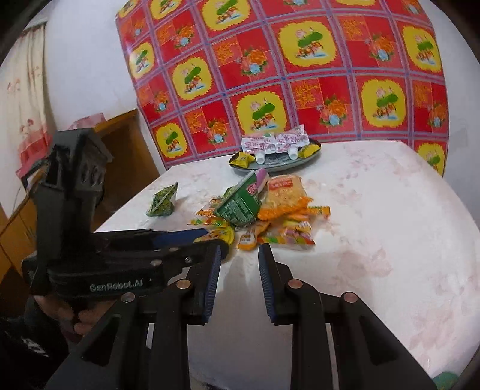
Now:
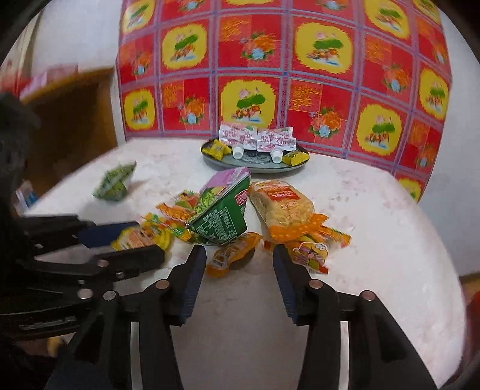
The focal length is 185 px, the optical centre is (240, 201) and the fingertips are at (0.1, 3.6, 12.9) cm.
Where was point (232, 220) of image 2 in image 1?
[248, 206]
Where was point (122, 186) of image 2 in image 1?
[169, 202]
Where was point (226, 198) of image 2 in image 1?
[240, 191]
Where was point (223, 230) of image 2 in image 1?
[242, 214]
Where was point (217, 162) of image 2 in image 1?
[244, 170]
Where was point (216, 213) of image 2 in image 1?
[234, 202]
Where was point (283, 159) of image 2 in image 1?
[299, 155]
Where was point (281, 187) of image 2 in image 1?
[285, 179]
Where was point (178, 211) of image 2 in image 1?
[212, 211]
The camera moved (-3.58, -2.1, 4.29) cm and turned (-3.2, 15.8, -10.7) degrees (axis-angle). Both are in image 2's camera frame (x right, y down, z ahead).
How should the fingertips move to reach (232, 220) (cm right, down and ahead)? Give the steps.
Match in image 1: (248, 206)
Lens distortion: small
Corrected for the turn = (248, 206) rotated by (3.2, -15.8, 10.7) degrees = (196, 192)
Shift in x = 196 - 232 = -36 px
Pixels from centre = 196 - 240 = -44 px
Depth = (focal length * move right - pixels from centre * move ahead) / shift = (185 * (-3.58) - (-44) * 4.29) / (-36) = (-662.3 - (-188.76)) / (-36) = -473.54 / (-36) = 13.2 cm
Right of the camera = (x - centre x) * depth / focal length = (232 - 240) * 13.2 / 185 = -0.6 cm
Down from the camera = (y - centre y) * depth / focal length = (220 - 201) * 13.2 / 185 = 1.4 cm
Offset = (right, down, depth) - fingertips = (-0.6, 1.4, 13.2) - (0.1, 3.6, 12.9) = (-0.7, -2.2, 0.3) cm
If I closed now, would that point be between the fingertips? no
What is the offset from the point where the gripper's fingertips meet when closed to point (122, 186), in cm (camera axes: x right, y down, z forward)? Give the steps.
Match in image 1: (169, 202)
Lens distortion: too large to triangulate
Depth by eye: about 18.7 cm
Right of the camera: about -14.1 cm
Down from the camera: about -1.7 cm
Offset = (right, down, depth) - fingertips = (-14.1, -1.7, 18.7) - (0.1, 3.6, 12.9) = (-14.2, -5.3, 5.8) cm
If I closed now, would that point be between the fingertips? no
